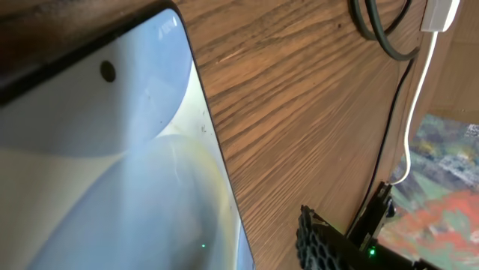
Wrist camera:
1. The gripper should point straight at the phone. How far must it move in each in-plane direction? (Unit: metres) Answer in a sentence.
Correction is 0.034 meters to the left and 0.026 meters up.
